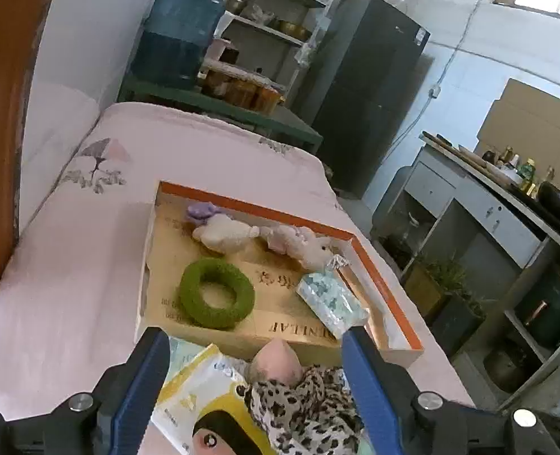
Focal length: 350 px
**Question:** Between the point at (141, 417) and the point at (111, 59), how far is it? In cm, please.
**Answer:** 75.6 centimeters.

**Question:** What distance separates the point at (236, 346) from the point at (100, 431)? In cm, please.
**Answer:** 20.2 centimeters.

**Question:** What's the depth to the point at (100, 431)? In cm, please.
**Answer:** 6.1 centimeters.

**Question:** Where along the depth axis is the point at (333, 87), counting from the camera? In cm, please.
**Answer:** 220.8 centimeters.

**Question:** In the actual world, the point at (487, 41) is how far from the point at (436, 427)? In cm, please.
**Answer:** 264.1 centimeters.

